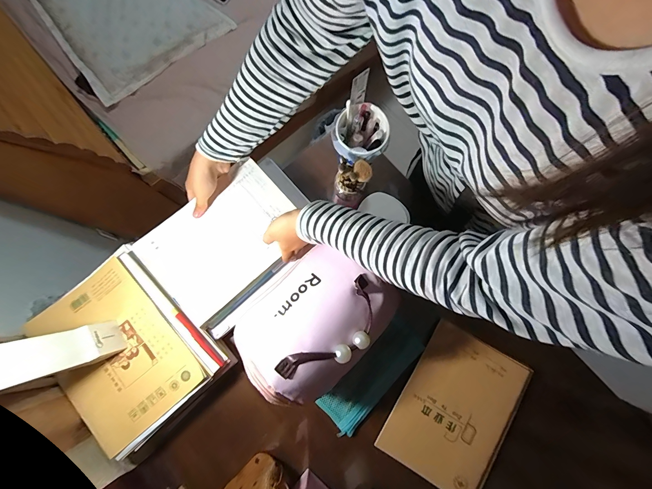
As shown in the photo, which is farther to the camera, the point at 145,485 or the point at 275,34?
the point at 145,485

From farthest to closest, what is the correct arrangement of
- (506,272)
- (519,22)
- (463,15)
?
(506,272)
(463,15)
(519,22)

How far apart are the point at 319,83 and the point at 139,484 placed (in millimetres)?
698

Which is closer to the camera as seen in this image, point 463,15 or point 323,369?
point 463,15

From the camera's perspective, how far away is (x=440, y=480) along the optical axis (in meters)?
0.530

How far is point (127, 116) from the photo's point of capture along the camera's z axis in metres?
0.988

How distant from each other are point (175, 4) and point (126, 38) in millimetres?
214

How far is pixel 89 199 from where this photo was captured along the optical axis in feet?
2.954

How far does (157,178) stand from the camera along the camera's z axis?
102.4cm

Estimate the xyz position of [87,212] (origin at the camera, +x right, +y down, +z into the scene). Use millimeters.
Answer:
(-721, -95, 921)

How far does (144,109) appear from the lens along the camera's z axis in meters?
1.008

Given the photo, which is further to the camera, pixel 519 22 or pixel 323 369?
pixel 323 369

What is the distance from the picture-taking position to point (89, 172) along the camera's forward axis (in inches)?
33.19

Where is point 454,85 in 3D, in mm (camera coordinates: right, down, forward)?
(97, -120, 230)

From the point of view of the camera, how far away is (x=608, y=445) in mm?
714

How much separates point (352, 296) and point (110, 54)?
1.078 metres

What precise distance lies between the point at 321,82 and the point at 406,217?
0.244m

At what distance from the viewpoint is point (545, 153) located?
177mm

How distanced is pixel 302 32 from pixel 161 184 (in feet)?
2.882

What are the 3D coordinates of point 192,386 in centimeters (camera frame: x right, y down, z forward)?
(-21.4, 22.9, 49.0)

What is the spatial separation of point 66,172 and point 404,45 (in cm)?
91.3

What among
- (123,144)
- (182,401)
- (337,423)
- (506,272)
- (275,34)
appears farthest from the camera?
(123,144)

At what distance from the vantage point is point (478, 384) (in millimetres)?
567
